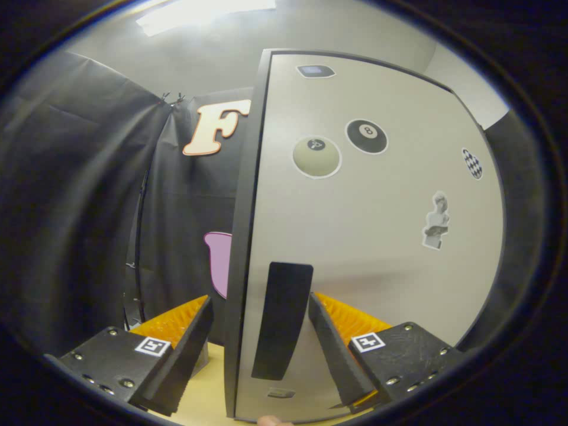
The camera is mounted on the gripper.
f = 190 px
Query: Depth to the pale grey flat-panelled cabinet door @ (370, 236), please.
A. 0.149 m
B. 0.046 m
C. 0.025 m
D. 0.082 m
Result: A
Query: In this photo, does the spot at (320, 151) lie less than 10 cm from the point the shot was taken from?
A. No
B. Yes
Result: A
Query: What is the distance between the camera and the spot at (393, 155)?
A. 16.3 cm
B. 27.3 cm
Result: A
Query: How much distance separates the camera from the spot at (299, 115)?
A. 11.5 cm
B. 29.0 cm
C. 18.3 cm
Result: C
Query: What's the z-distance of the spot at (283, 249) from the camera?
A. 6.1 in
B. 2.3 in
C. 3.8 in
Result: A
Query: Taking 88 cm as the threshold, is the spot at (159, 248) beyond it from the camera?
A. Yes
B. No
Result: B
